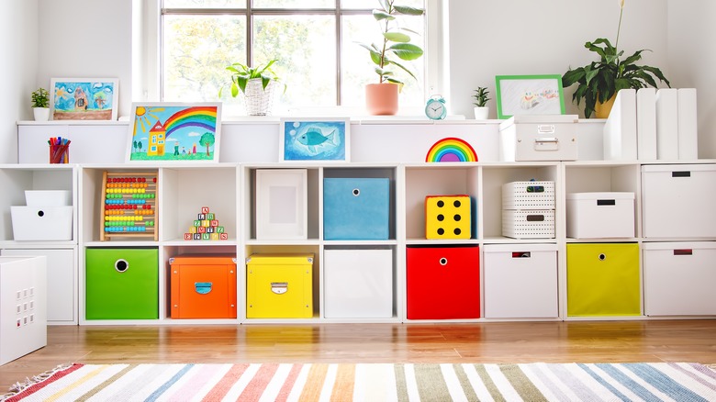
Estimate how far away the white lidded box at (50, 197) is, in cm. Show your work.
Opposite edges: (25, 198), (70, 198)
Real size ≈ 23.8 cm
Apparent size = 70 - 25 = 45 px
Focal length ≈ 540 px
Distance = focal length × real size / apparent size = 540 × 23.8 / 45 = 285.6 cm
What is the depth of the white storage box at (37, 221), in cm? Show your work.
Opposite edges: (11, 223), (72, 223)
Real size ≈ 31.3 cm
Apparent size = 72 - 11 = 61 px
Distance = focal length × real size / apparent size = 540 × 31.3 / 61 = 277.1 cm
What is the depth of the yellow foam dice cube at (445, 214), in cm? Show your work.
Opposite edges: (424, 217), (471, 217)
Real size ≈ 24.1 cm
Apparent size = 471 - 424 = 47 px
Distance = focal length × real size / apparent size = 540 × 24.1 / 47 = 276.9 cm
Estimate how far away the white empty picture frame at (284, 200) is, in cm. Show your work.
Opposite edges: (281, 169), (281, 240)
Real size ≈ 37.7 cm
Apparent size = 240 - 169 = 71 px
Distance = focal length × real size / apparent size = 540 × 37.7 / 71 = 286.7 cm
